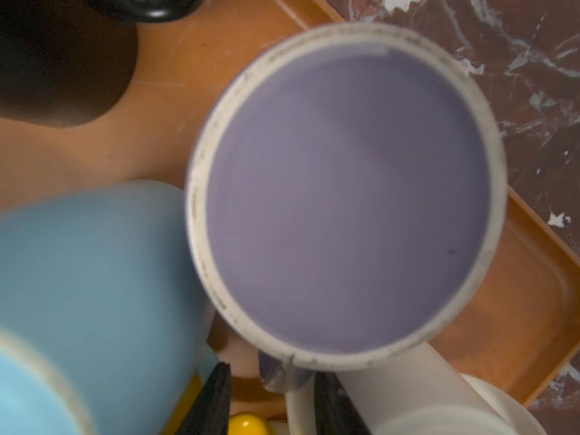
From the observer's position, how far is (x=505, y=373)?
0.19m

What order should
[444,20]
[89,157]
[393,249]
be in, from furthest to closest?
[444,20]
[89,157]
[393,249]

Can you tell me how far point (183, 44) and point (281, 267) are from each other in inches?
4.66

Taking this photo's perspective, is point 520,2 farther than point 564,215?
No

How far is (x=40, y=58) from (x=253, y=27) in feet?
0.29

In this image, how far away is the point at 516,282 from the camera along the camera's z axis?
6.99 inches

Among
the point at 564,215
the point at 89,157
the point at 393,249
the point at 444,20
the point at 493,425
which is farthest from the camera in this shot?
the point at 564,215

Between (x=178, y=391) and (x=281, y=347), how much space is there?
0.04m

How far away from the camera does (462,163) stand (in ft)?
0.22

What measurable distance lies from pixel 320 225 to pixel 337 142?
0.02 metres

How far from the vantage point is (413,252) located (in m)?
0.07

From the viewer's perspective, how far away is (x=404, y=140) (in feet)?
0.21

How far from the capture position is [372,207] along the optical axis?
6.7 centimetres

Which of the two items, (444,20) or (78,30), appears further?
(444,20)

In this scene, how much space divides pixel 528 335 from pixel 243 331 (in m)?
0.21

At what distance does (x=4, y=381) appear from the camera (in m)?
0.04

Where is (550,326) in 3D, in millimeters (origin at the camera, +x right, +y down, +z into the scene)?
(167, 66, 187)

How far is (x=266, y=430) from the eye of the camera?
0.14 meters

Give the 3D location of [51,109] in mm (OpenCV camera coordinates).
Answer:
(-95, -41, 100)

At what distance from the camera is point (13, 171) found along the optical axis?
121mm

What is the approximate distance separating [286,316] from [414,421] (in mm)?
63

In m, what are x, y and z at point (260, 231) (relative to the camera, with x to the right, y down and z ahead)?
(-0.007, 0.003, 0.063)

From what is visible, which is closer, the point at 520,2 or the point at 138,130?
the point at 138,130
